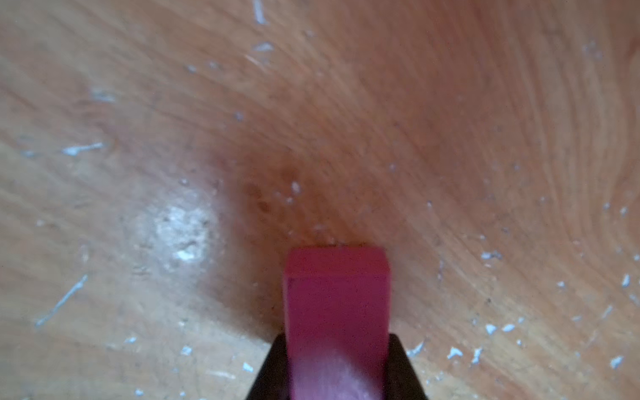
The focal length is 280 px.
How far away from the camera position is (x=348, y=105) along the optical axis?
0.245 ft

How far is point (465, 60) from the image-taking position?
0.243 feet

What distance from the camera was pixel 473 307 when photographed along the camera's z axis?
10.5 cm

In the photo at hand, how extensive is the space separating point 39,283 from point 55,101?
0.047 meters

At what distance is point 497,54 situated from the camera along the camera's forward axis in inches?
2.93

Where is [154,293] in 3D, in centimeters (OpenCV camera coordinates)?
(-4.8, 2.5, 8.7)

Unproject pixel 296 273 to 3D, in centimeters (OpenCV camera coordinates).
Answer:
(-0.6, 1.8, 7.6)

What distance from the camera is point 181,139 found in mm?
73

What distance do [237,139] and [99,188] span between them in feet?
0.119

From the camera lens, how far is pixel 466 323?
0.107 meters

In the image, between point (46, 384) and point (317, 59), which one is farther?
point (46, 384)

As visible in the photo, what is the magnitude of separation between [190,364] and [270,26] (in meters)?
0.098

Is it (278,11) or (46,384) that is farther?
(46,384)

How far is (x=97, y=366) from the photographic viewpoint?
9.3 cm

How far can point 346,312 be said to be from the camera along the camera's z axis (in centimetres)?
7.8

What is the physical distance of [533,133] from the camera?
84 mm

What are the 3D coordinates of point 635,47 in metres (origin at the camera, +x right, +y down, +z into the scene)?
(0.095, -0.043, 0.078)

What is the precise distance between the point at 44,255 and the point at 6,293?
0.015m

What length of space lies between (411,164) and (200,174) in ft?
0.193

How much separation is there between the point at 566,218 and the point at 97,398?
16.7 cm
